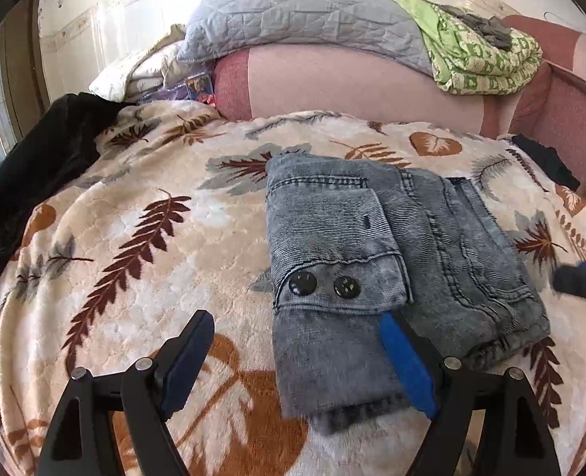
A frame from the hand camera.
Seen from the camera, of the surface at (288, 91) and the surface at (368, 314) the further one is the surface at (288, 91).
The distance from the surface at (288, 91) to the surface at (342, 392) is 21.3 inches.
In the comparison between the surface at (341, 85) and the surface at (397, 173), the closer to the camera is the surface at (397, 173).
The straight-line distance between the surface at (368, 314) and the surface at (360, 83) is 20.6 inches.
Looking through the camera, the surface at (342, 392) is about 3.5 inches away.
The depth at the surface at (394, 90) is 17.9 inches.
